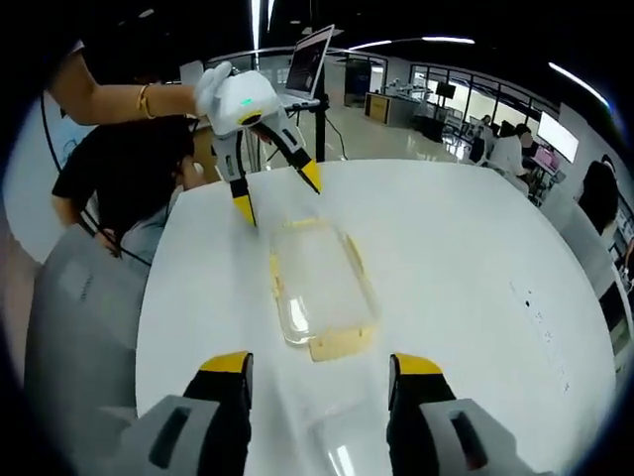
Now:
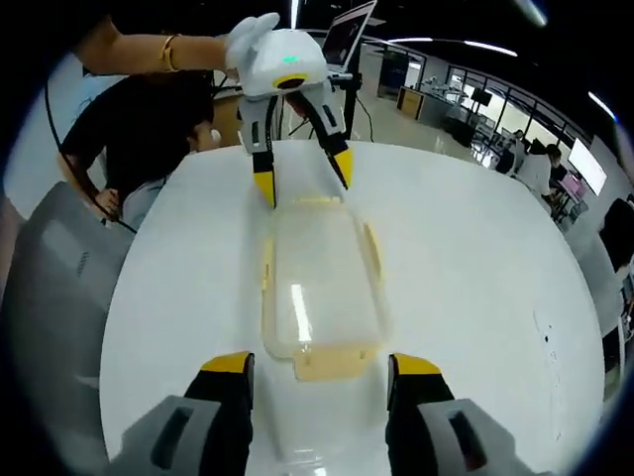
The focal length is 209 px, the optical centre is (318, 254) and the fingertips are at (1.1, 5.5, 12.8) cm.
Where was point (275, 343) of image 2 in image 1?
[291, 334]
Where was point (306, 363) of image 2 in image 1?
[319, 345]
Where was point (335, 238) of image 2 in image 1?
[324, 250]
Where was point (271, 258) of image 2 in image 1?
[279, 271]
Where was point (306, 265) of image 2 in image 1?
[304, 273]
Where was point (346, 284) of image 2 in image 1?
[338, 283]
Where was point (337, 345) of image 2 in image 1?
[340, 329]
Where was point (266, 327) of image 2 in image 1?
[282, 323]
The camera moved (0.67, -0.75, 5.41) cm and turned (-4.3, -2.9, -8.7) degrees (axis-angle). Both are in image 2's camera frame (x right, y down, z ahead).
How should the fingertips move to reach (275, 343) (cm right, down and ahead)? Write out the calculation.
In image 1: (291, 334)
Lens distortion: small
Corrected for the turn = (291, 334) rotated by (4.3, 2.9, 8.7) degrees = (292, 312)
Disparity in y = 312 - 343 = -31 px
Pixels from centre = 312 - 254 = 58 px
Depth = (focal length · move down - pixels from centre · move ahead) / disparity = (209 · (-0.75) - 58 · 5.41) / (-31) = (-156.75 - 313.78) / (-31) = -470.53 / (-31) = 15.2 cm
Right of the camera ≈ -3.4 cm
Down from the camera ≈ 7.0 cm
From the fingertips = (right, down, depth) - fingertips = (-3.4, 7.0, 15.2) - (1.1, 5.5, 12.8) = (-4.5, 1.5, 2.4) cm
Is that point where the fingertips would close? no
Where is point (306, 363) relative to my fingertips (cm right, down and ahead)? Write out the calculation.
In image 1: (319, 345)
Lens distortion: small
Corrected for the turn = (319, 345) rotated by (4.3, 2.9, 8.7) degrees = (317, 327)
Disparity in y = 327 - 363 = -36 px
Pixels from centre = 327 - 254 = 73 px
Depth = (focal length · move down - pixels from centre · move ahead) / disparity = (209 · (-0.75) - 73 · 5.41) / (-36) = (-156.75 - 394.93) / (-36) = -551.68 / (-36) = 15.3 cm
Right of the camera ≈ -1.0 cm
Down from the camera ≈ 8.8 cm
From the fingertips = (right, down, depth) - fingertips = (-1.0, 8.8, 15.3) - (1.1, 5.5, 12.8) = (-2.1, 3.3, 2.5) cm
Is that point where the fingertips would close? no
